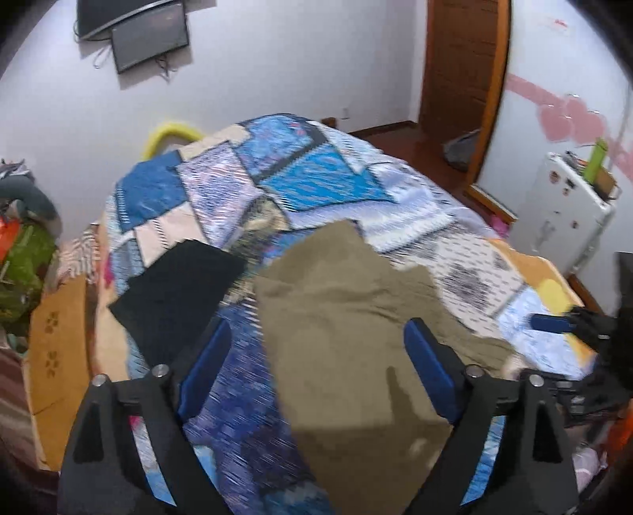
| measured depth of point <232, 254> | 41.5 centimetres |
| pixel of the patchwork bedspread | <245, 174> |
